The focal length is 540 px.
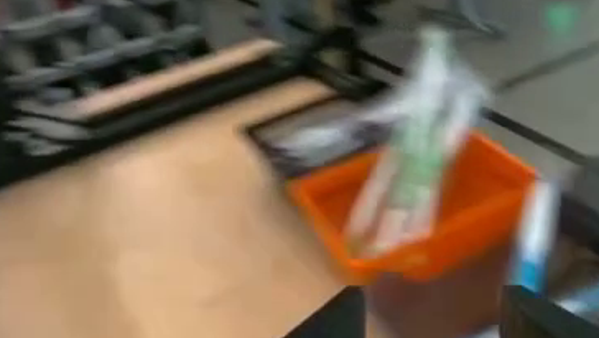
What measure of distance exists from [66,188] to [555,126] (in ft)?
6.328

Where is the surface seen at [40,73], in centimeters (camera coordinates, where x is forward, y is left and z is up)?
(211.1, 92.2, 33.8)

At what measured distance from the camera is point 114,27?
2157 mm

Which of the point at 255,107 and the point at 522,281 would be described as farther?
the point at 255,107

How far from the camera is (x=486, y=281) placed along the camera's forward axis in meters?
0.345

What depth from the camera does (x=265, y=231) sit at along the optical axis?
0.458 meters

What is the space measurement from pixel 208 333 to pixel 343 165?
0.512 ft

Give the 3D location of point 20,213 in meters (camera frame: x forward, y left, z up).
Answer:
(0.565, 0.271, -0.046)

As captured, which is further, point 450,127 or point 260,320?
point 450,127

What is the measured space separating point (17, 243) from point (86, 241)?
0.070 m

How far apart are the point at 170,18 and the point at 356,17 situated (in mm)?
1553

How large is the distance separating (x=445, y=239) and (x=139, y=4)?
206.8cm

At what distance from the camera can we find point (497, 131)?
2084 mm

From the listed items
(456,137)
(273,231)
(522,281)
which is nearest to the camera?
(522,281)

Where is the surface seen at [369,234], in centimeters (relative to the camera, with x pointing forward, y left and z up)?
(37.8, -5.1, -4.7)

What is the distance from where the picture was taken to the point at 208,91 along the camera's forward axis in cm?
69.5

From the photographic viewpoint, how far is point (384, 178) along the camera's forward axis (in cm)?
39.3

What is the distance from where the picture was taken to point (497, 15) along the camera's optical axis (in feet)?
10.338

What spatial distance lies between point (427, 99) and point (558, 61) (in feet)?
7.957

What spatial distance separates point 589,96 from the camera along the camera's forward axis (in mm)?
2177

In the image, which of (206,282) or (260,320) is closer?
(260,320)

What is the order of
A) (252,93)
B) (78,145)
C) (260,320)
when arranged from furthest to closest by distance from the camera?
1. (252,93)
2. (78,145)
3. (260,320)

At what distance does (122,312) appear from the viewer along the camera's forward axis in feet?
1.349
